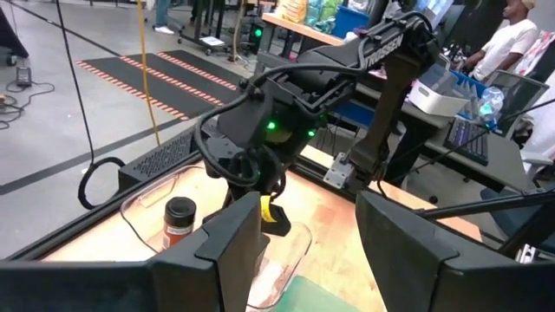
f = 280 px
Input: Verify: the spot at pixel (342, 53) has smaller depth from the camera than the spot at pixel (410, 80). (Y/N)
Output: Y.
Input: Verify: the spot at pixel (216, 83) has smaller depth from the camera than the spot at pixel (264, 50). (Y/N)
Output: N.
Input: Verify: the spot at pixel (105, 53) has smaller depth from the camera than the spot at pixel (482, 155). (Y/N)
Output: N.
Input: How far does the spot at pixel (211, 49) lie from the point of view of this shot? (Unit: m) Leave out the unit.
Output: 4.42
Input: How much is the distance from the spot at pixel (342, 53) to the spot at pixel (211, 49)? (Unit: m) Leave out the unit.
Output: 4.51
